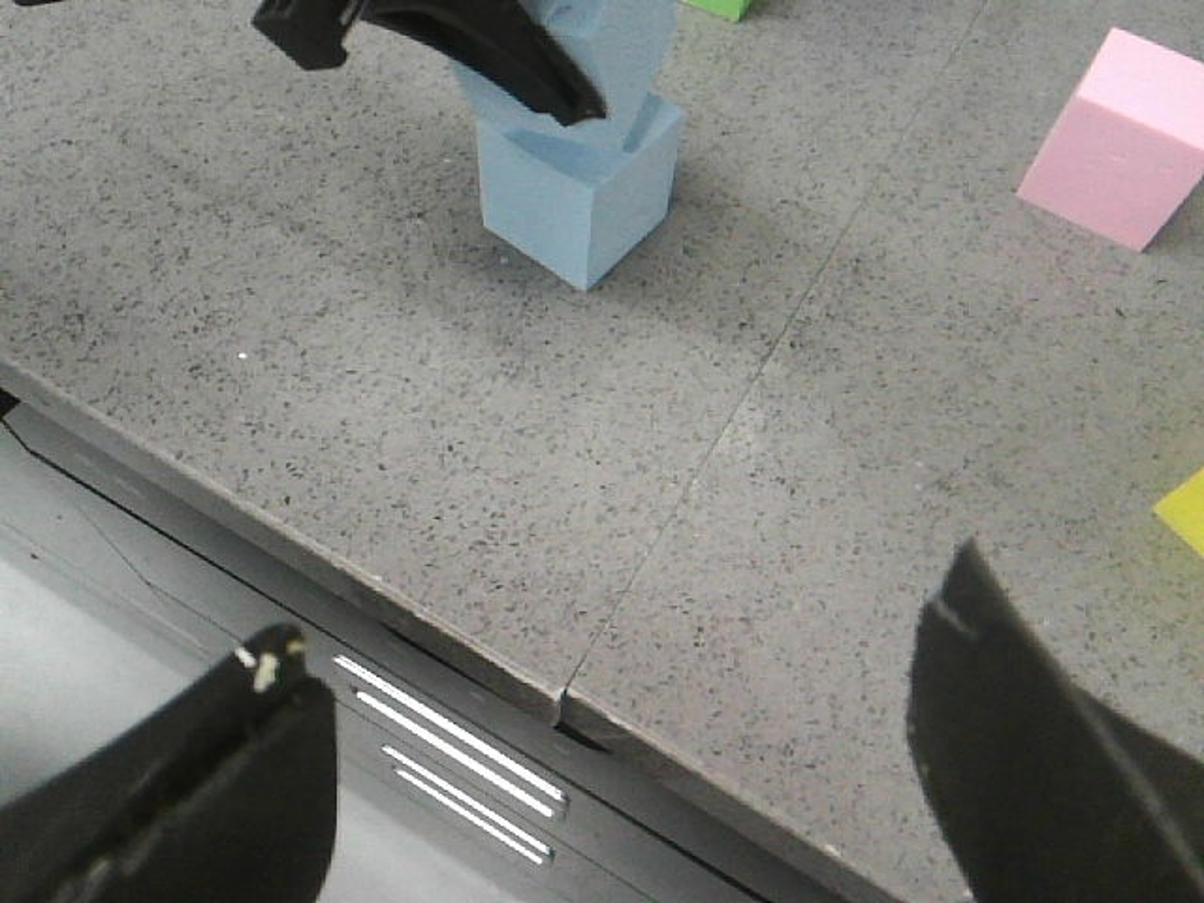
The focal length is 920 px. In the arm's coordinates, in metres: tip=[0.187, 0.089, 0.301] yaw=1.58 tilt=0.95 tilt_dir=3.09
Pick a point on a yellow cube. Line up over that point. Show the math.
Yellow cube: pixel (1180, 508)
Going straight down, the gripper lands at: (576, 897)
Gap right in the picture ≈ 0.228 m
Gap up in the picture ≈ 0.129 m
Picture right, in the arm's axes = (cos(yaw), sin(yaw)) = (cos(1.58), sin(1.58)) = (-0.009, 1.000)
Picture up, in the arm's axes = (-sin(yaw), cos(yaw)) = (-1.000, -0.009)
Move = gap right * picture right + gap up * picture up = 0.228 * (-0.009, 1.000) + 0.129 * (-1.000, -0.009) = (-0.131, 0.227) m
New position = tip + move = (0.187, 0.089) + (-0.131, 0.227) = (0.056, 0.316) m
Distance to move = sqrt((-0.131)^2 + 0.227^2) = 0.262 m
Lined up to begin with (within 0.02 m)? 0.262 >= 0.02, so no
